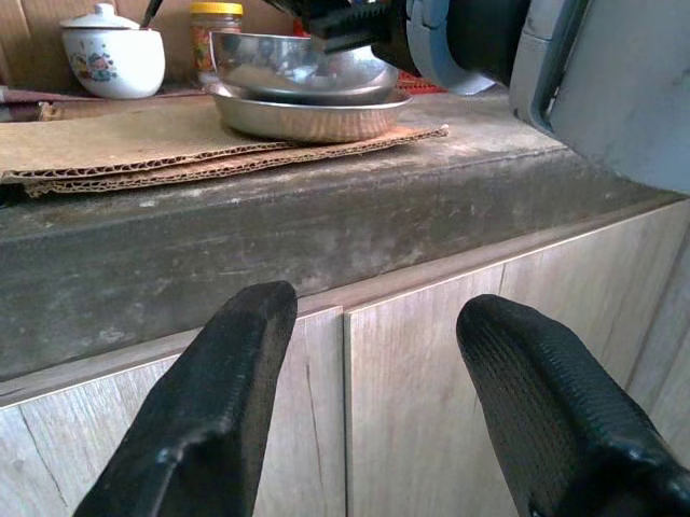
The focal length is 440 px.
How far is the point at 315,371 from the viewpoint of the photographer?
1.052 feet

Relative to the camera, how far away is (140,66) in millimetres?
566

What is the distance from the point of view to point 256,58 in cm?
28.7

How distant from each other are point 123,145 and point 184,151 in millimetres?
44

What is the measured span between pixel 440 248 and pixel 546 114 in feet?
0.72

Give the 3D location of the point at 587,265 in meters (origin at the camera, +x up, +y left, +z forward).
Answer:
(-0.009, -0.245, 0.446)

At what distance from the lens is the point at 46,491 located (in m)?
0.26

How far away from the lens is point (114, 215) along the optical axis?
0.22m

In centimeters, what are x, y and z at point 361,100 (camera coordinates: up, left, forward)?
(11.2, -1.0, 31.4)

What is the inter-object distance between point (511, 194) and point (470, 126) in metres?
0.11

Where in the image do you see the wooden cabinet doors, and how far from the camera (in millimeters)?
(422, 378), 382 millimeters

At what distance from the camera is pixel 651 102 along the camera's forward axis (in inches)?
3.69

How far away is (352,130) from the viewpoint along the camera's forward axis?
311mm

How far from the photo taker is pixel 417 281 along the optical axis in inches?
13.20

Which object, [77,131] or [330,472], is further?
[330,472]

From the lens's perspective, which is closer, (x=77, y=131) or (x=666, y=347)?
(x=77, y=131)

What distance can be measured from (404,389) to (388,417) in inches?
1.17

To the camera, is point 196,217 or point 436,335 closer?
point 196,217
